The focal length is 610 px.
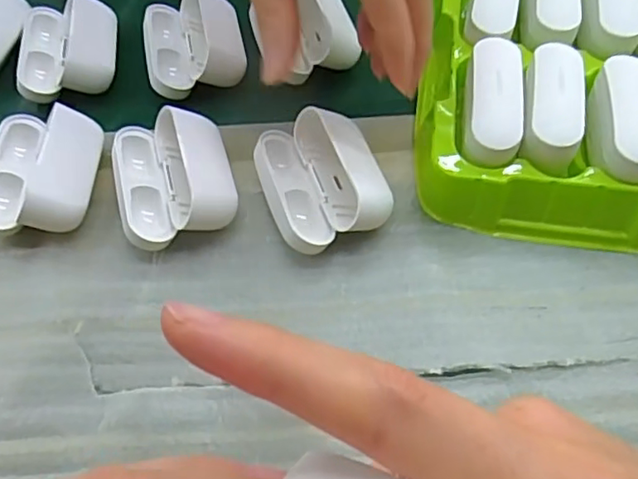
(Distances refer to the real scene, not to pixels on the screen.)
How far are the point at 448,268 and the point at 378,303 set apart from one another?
0.119 feet

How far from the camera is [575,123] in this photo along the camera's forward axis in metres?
0.261

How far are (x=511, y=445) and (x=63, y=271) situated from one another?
0.235 meters

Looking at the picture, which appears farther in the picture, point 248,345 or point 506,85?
point 506,85

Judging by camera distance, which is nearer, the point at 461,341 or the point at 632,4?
the point at 461,341

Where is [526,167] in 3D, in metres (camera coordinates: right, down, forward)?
(0.091, -0.031, 0.266)

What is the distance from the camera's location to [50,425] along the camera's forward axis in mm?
242

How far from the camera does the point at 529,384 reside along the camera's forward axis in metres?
0.247

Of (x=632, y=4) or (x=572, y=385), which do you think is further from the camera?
(x=632, y=4)

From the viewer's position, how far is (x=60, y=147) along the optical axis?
0.941 feet

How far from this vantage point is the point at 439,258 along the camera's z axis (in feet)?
0.904

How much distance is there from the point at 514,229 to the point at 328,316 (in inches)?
3.79

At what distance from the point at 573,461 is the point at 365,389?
0.039 meters

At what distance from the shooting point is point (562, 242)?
0.919 ft

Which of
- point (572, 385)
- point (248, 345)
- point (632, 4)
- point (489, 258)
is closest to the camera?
point (248, 345)

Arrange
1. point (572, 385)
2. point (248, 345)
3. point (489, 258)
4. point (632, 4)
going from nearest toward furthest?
point (248, 345) < point (572, 385) < point (489, 258) < point (632, 4)

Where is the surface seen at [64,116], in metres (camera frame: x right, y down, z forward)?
(-0.124, -0.060, 0.295)

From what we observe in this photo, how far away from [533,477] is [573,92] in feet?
0.691

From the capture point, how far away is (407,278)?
270mm

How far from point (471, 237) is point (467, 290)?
0.029m

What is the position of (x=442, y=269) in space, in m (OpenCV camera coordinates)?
(0.055, 0.014, 0.272)

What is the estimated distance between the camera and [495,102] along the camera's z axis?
26.5 cm

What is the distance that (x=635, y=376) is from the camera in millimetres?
248
